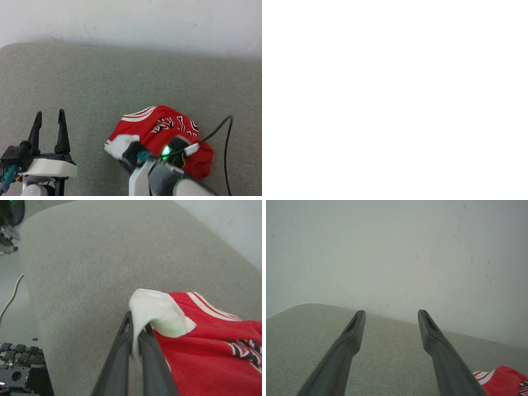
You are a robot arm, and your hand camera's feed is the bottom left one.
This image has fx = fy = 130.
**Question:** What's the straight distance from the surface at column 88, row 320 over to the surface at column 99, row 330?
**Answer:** 23 millimeters

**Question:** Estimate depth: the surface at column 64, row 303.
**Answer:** 217 millimeters

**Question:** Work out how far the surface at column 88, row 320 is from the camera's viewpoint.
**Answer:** 201 millimeters

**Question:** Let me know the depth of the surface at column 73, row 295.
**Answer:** 220 millimeters

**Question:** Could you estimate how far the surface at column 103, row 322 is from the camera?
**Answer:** 199 millimeters

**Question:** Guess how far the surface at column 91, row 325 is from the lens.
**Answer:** 197 millimeters

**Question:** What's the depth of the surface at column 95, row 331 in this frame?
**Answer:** 194 millimeters

